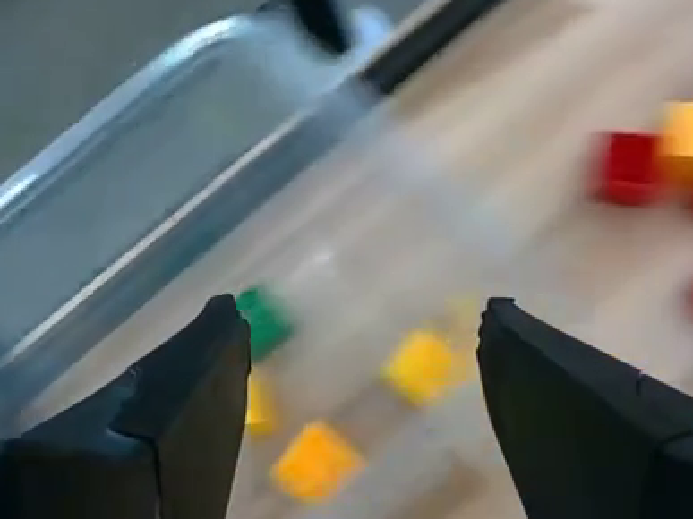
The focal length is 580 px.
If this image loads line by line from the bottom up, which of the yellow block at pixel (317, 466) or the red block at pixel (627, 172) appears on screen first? The yellow block.
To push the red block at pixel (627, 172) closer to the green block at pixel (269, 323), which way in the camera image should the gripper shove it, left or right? Left.
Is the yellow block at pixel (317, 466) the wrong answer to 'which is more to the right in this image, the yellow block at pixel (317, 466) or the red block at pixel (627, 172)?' Yes.
